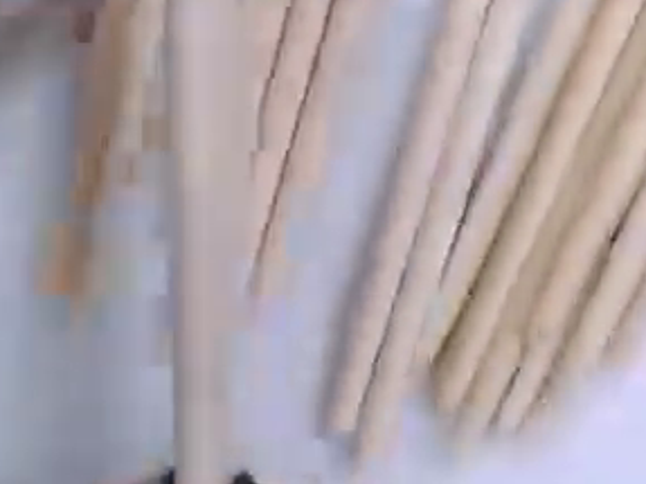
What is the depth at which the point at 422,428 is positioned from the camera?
17.2 centimetres

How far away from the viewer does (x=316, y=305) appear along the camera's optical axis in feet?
0.545

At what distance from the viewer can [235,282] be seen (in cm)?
16.5

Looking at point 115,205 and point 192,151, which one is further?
point 115,205

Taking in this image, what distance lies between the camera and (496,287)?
0.532 feet

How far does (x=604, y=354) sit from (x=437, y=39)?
0.057 metres

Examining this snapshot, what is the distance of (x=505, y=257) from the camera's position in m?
0.161

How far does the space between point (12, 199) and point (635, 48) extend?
0.098 meters

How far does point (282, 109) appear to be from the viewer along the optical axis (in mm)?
157

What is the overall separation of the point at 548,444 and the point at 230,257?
0.062 meters

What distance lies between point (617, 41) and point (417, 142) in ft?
0.102

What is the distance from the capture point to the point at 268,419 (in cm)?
17.2

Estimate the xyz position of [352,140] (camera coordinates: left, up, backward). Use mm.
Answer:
(-4, 15, -159)

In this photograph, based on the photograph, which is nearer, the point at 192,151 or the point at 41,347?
the point at 192,151

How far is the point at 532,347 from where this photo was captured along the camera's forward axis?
0.165 m

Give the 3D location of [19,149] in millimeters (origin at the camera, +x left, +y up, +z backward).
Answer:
(48, 15, -161)

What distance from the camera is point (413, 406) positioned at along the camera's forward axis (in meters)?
0.171

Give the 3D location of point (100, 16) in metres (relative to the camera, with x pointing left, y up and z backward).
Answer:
(0.033, 0.033, -0.153)

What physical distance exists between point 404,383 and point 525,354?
0.066 feet

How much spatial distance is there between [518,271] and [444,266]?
0.011 metres
